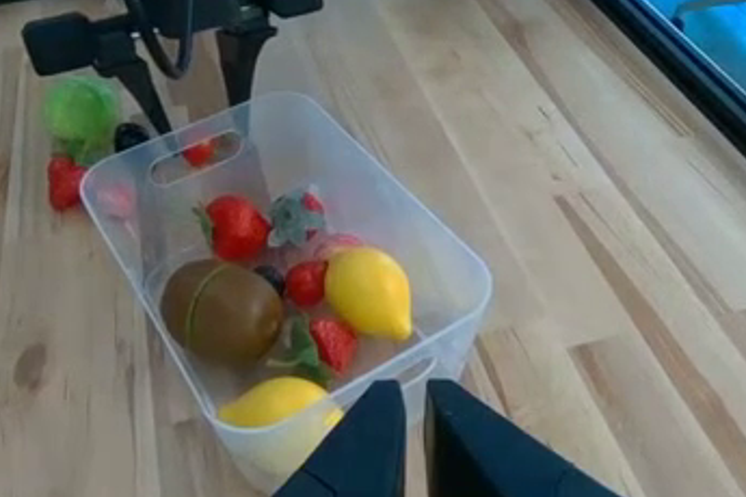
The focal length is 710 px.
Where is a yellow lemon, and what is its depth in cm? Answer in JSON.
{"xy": [366, 277], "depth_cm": 33.1}
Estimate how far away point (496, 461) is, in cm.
7.7
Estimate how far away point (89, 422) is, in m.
0.370
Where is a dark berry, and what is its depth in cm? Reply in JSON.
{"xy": [264, 273], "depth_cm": 38.7}
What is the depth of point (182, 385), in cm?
38.2
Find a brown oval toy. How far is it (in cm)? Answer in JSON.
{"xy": [221, 305], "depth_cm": 35.5}
